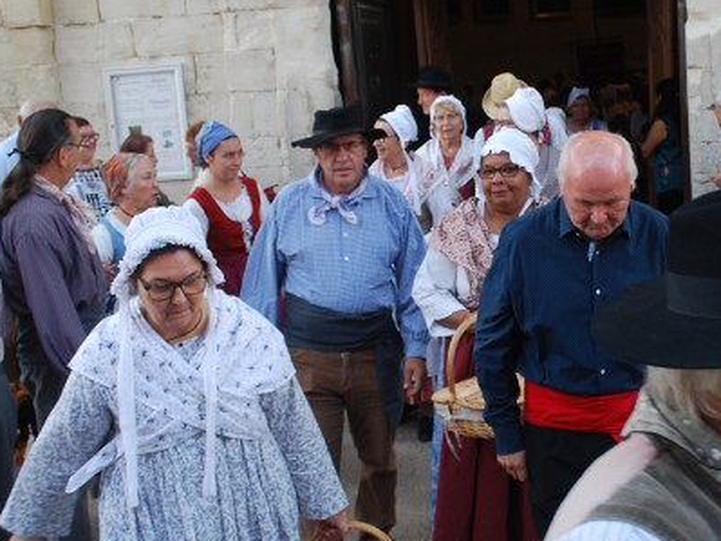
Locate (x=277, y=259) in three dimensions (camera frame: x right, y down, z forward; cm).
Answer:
(-34, -5, 480)

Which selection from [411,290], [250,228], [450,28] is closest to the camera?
[411,290]

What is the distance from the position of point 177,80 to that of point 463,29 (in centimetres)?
1117

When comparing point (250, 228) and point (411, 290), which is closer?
point (411, 290)

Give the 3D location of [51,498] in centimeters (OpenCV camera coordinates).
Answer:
(-85, 63, 325)

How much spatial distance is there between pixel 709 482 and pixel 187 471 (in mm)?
1929

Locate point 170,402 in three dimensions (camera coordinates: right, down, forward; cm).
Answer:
(-51, 36, 313)

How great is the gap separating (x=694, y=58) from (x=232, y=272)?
3.67 meters

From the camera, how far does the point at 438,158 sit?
7.09 meters

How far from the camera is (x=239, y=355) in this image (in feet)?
10.5

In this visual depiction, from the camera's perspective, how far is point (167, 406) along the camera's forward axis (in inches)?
123

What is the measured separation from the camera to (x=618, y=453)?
4.92 feet

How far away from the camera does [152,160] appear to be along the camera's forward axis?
6.12m

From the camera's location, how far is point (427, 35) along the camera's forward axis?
522 inches

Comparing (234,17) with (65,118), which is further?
(234,17)

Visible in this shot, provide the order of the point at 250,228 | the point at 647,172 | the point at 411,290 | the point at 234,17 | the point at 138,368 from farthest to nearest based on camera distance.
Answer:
the point at 647,172
the point at 234,17
the point at 250,228
the point at 411,290
the point at 138,368

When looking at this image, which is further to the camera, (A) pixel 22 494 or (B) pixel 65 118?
(B) pixel 65 118

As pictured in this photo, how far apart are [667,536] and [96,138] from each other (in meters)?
7.40

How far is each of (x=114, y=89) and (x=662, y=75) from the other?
22.6 feet

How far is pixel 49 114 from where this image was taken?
192 inches

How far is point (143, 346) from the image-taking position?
3.16m

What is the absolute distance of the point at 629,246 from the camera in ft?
11.5

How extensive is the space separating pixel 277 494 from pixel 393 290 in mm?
1742
